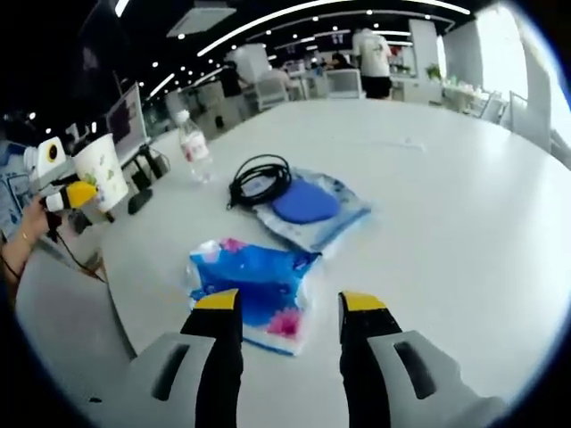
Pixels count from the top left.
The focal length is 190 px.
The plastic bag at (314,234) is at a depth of 8 in.
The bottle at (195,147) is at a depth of 14 in.
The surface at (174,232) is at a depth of 11 in.
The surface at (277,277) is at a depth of 6 in.
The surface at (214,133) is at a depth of 160 in.
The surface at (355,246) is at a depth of 8 in.
